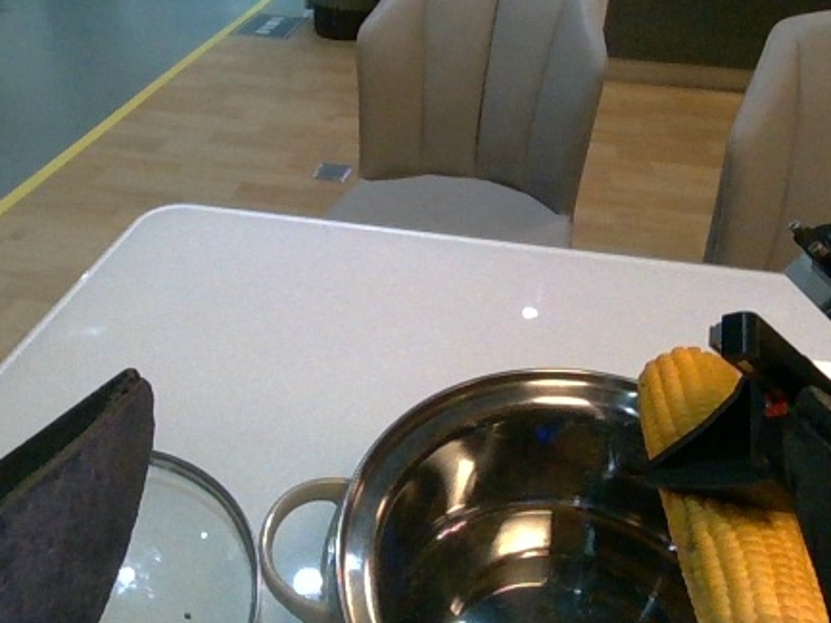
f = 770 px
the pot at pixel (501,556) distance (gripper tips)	36.3 cm.
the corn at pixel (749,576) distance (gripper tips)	22.9 cm.
